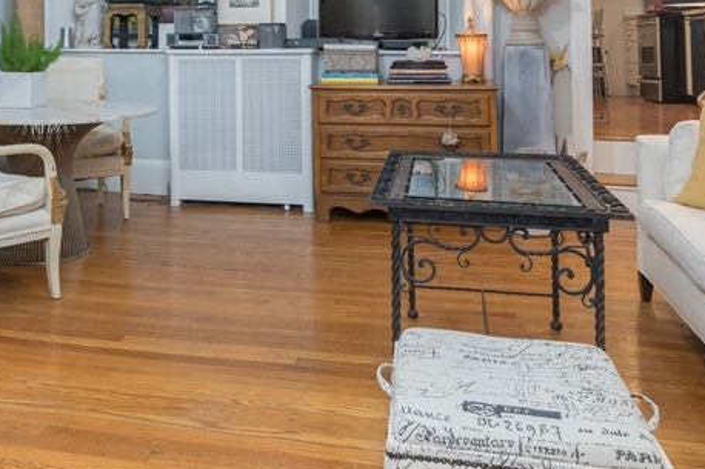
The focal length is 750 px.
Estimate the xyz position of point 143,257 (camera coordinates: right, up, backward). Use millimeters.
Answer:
(-1027, -108, -3637)

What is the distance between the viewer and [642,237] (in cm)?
318

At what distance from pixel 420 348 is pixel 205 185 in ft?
11.4

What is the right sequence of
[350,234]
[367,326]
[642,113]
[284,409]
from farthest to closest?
[642,113] → [350,234] → [367,326] → [284,409]

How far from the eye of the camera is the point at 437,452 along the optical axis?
124cm

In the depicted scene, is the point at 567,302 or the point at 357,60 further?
the point at 357,60

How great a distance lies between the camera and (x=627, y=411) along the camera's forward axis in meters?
1.35

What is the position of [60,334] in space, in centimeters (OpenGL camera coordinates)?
(-105, -35, -266)

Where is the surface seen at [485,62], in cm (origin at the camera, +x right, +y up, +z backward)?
(81, 109, -472)

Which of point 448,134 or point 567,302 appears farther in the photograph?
point 448,134

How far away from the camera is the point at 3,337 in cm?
262

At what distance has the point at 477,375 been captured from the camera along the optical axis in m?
1.44

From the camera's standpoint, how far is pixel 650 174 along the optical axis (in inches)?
122

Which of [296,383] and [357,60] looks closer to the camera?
[296,383]

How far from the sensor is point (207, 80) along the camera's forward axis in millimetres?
4693

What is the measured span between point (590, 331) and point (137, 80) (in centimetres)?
343

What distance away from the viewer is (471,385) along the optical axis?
1.40 metres

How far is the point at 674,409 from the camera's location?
2304 mm

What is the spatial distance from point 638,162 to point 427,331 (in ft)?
5.97

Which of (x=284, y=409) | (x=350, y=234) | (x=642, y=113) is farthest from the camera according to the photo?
(x=642, y=113)

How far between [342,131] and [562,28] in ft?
5.03

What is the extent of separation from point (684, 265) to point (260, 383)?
1.37 m

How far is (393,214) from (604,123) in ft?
21.0
